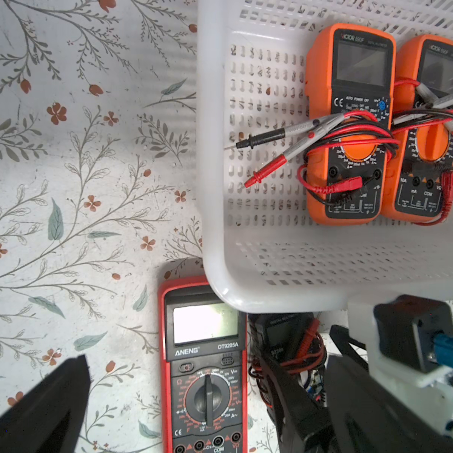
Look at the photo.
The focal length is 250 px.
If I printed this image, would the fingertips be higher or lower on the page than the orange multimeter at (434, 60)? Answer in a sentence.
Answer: The fingertips are lower in the image.
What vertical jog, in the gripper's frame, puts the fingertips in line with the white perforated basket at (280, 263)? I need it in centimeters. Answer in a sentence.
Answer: You'd move 3.8 centimeters down.
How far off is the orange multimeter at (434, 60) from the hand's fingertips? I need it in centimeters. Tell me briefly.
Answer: 35.5 centimeters away.
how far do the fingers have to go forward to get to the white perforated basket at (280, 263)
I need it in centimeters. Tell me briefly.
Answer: About 12.0 centimeters along the axis.
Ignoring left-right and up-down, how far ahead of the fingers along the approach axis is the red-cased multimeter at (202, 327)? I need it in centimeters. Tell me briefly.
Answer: About 11.1 centimeters along the axis.
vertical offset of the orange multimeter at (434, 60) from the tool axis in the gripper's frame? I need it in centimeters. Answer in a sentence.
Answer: Go 11.2 centimeters up.
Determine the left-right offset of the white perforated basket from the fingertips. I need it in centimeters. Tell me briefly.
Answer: Maybe 6.7 centimeters right.
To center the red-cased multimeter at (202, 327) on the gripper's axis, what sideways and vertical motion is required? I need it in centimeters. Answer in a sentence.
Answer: You'd move 0.1 centimeters left and 10.0 centimeters down.
